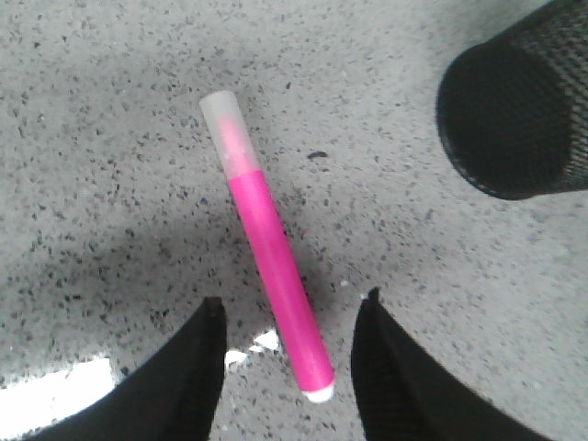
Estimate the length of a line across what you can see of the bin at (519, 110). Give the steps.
Real span ≈ 8.2 cm
Opposite edges: (511, 27), (511, 199)
Span in the image = 199 - 27 = 172 px
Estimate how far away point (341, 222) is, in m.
0.21
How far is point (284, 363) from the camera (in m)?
0.20
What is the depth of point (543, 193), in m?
0.21
